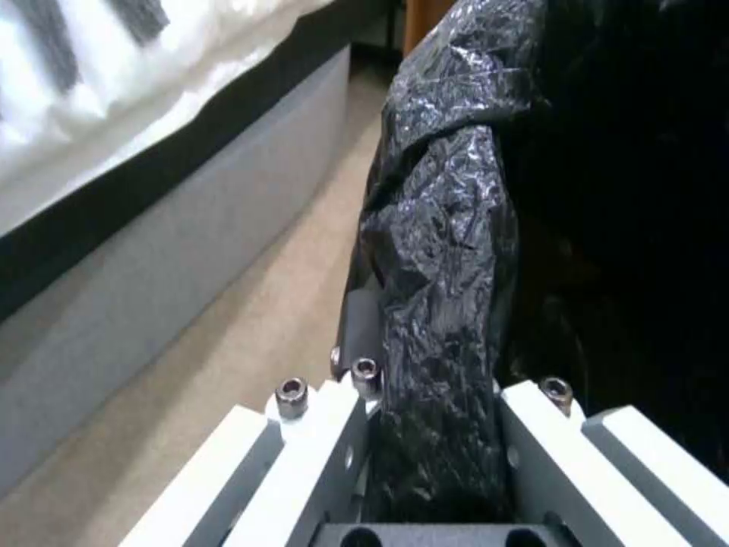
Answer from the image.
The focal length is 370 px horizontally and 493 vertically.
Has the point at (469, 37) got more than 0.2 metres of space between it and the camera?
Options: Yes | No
No
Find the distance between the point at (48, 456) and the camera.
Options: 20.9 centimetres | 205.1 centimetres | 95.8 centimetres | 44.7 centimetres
44.7 centimetres
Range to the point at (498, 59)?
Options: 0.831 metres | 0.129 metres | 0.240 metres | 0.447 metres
0.129 metres
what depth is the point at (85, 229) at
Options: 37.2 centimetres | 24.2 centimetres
37.2 centimetres
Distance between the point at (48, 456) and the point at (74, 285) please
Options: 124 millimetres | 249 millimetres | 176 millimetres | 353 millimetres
176 millimetres
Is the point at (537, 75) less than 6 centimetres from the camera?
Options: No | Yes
No
